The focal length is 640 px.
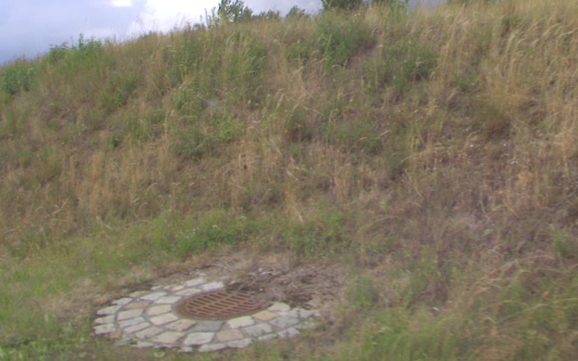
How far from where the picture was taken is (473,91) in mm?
7710

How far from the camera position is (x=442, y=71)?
8.10m

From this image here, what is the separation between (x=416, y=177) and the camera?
6.53 meters

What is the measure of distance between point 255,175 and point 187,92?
3211mm

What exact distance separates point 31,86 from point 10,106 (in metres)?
0.82

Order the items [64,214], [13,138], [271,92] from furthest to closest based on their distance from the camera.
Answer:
[13,138], [271,92], [64,214]

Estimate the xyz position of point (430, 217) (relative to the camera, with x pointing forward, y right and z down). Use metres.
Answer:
(6.24, 1.40, 0.35)

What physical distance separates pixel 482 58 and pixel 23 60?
46.2 ft

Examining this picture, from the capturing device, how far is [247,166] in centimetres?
839

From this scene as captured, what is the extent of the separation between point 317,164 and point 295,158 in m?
0.36

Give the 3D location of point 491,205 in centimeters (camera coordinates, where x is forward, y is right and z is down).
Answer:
(605, 196, 23)

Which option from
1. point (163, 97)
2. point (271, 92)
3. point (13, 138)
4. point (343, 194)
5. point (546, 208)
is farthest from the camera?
point (13, 138)

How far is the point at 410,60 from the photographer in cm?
844

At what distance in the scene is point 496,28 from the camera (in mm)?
8338

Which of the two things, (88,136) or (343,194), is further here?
(88,136)

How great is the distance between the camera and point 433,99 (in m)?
7.83

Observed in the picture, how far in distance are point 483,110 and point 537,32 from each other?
1.88 metres

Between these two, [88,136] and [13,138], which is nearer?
[88,136]

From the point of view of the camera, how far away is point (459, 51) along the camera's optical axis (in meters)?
8.42

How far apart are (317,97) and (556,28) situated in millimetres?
3362

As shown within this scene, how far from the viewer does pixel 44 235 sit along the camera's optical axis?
28.2 feet

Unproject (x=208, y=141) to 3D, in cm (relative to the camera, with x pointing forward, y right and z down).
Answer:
(917, -111, -54)

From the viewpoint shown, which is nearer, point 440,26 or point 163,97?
point 440,26
